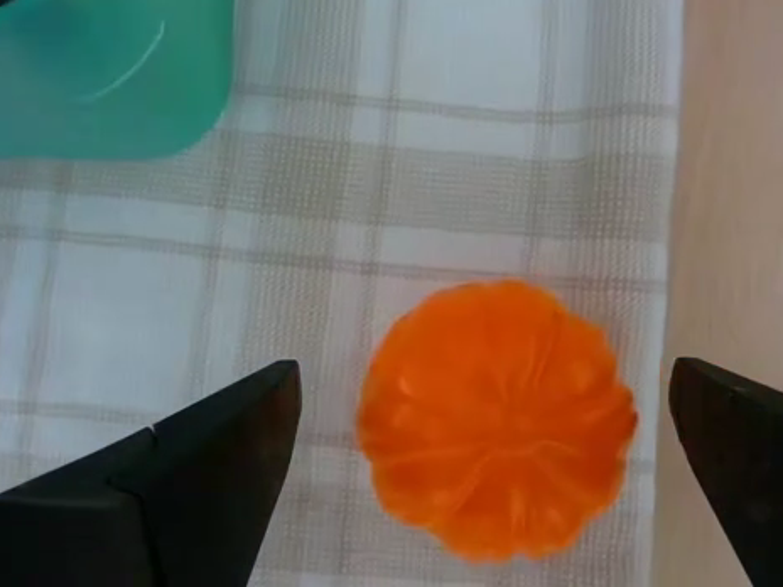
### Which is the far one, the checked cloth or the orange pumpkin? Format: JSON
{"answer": "checked cloth"}

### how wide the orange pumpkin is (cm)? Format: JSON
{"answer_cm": 4.9}

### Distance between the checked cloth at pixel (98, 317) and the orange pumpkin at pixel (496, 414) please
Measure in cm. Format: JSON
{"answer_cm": 9.3}

